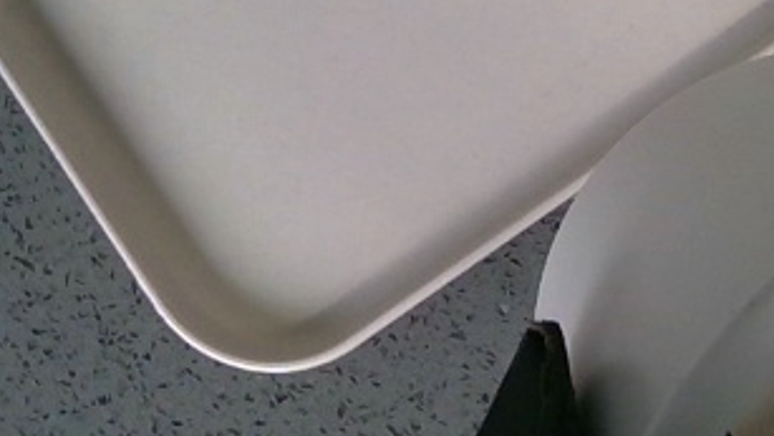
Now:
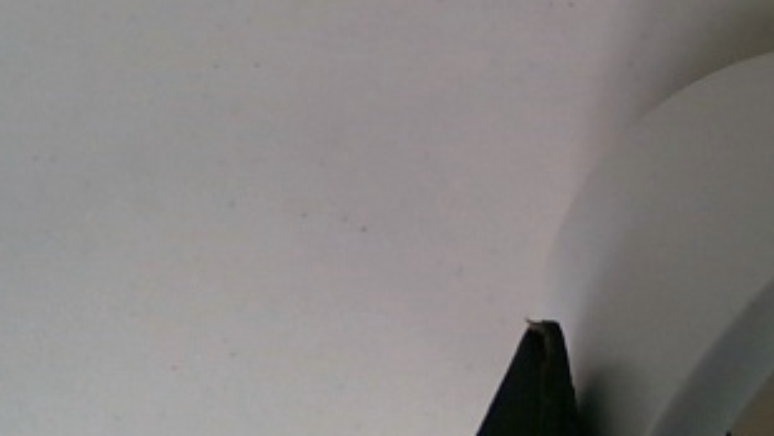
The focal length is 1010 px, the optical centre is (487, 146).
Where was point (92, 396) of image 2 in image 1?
out of view
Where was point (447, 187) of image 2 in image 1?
out of view
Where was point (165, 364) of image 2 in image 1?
out of view
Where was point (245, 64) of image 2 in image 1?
out of view
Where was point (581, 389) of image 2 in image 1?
on the gripper
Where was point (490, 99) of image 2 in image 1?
out of view
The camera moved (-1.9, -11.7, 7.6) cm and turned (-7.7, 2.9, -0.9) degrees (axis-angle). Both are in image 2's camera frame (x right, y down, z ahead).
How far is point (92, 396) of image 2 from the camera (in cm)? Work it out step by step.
Match in image 1: out of view, so can't triangulate
Depth by eye ≈ 15.9 cm
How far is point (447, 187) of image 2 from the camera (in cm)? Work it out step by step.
Match in image 1: out of view, so can't triangulate
Depth by eye ≈ 15.7 cm
